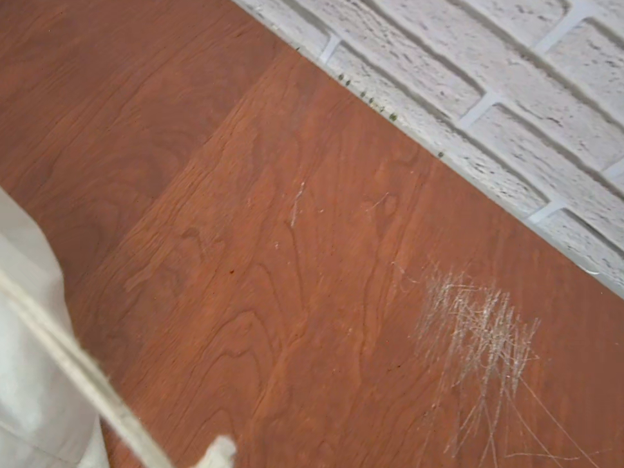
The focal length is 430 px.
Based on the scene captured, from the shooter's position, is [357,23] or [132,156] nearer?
[132,156]

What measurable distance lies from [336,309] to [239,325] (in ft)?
0.292

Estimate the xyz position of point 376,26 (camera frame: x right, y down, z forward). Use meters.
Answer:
(0.063, -0.208, 0.521)

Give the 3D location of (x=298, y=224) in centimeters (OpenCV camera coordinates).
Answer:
(-1.6, -0.6, 39.4)

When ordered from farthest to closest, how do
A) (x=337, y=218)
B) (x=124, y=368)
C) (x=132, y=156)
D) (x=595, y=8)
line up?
1. (x=595, y=8)
2. (x=337, y=218)
3. (x=132, y=156)
4. (x=124, y=368)

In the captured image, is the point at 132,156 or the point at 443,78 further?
the point at 443,78

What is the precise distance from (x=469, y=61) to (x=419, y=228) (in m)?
0.177

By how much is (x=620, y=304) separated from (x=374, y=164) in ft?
1.051

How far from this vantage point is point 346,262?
1.311ft

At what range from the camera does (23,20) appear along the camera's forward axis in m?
0.360

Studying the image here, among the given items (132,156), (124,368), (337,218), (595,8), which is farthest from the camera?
(595,8)

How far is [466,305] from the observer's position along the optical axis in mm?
444

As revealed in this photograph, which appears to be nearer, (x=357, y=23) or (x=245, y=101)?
(x=245, y=101)

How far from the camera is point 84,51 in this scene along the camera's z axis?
376mm

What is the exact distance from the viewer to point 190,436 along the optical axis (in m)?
0.261

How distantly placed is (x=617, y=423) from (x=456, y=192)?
0.832 feet

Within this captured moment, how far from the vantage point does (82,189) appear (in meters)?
0.308

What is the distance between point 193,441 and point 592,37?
479 mm

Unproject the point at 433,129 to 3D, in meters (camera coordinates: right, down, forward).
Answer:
(0.135, -0.113, 0.569)

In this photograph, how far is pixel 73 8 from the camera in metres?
0.395

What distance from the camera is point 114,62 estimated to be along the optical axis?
385 millimetres

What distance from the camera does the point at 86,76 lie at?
362 mm

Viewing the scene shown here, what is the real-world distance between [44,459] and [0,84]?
282mm
